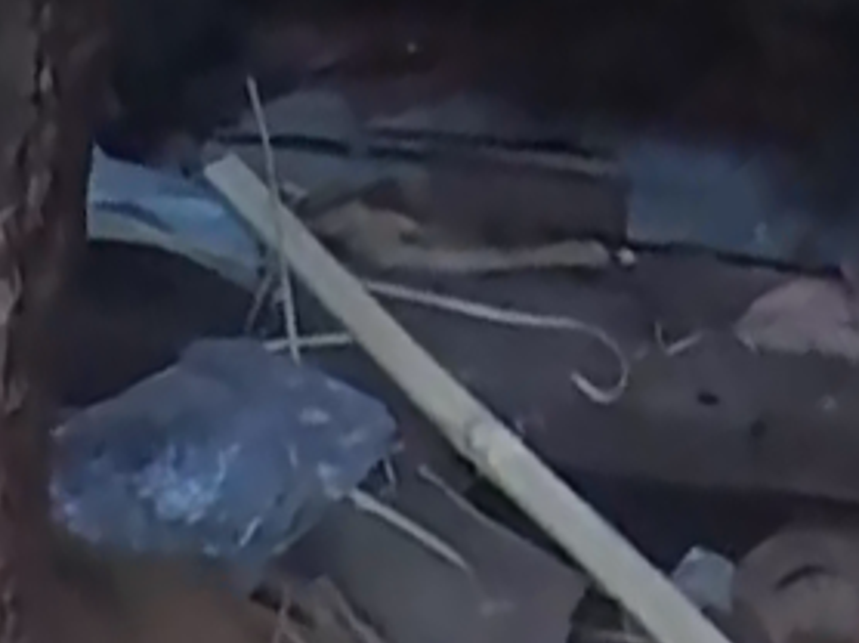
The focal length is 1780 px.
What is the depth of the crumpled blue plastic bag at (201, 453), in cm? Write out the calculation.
Edge pixels: (52, 442), (394, 442)
Real size ≈ 14.1 cm
Size in pixels = 394 − 52 = 342 px
Distance from the camera = focal length × real size / size in pixels = 1780 × 14.1 / 342 = 73.4 cm
